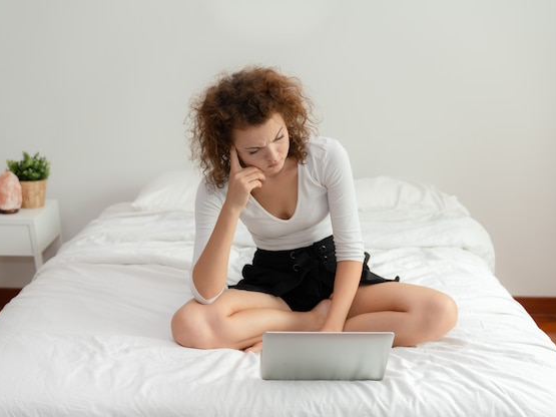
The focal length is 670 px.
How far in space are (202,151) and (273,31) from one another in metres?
1.28

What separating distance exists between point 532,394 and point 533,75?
191 centimetres

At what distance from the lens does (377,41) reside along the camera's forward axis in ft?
9.50

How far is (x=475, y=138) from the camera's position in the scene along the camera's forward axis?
9.76 feet

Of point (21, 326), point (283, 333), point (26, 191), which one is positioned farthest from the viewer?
point (26, 191)

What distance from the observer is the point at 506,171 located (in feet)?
9.86

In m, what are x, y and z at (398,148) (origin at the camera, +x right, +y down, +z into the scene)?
(0.54, -0.27, 3.00)

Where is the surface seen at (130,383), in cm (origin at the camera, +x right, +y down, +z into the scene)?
(-31, 36, 140)

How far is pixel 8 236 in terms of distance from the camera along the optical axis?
2648mm

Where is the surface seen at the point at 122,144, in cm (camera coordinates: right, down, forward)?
(-70, -29, 301)

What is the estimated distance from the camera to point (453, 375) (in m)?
1.42

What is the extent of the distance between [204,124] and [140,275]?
60cm

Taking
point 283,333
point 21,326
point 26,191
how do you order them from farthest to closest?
1. point 26,191
2. point 21,326
3. point 283,333

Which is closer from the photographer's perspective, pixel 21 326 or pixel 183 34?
pixel 21 326

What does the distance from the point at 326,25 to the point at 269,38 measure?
25 centimetres

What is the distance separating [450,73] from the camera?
115 inches

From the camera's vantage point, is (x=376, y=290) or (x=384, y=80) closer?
(x=376, y=290)

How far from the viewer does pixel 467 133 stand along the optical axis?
2.97 metres

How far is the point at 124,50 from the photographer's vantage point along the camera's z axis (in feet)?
9.55

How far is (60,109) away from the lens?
2.96 m

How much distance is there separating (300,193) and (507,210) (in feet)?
5.31

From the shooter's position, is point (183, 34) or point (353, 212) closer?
point (353, 212)

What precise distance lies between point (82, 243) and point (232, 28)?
45.8 inches
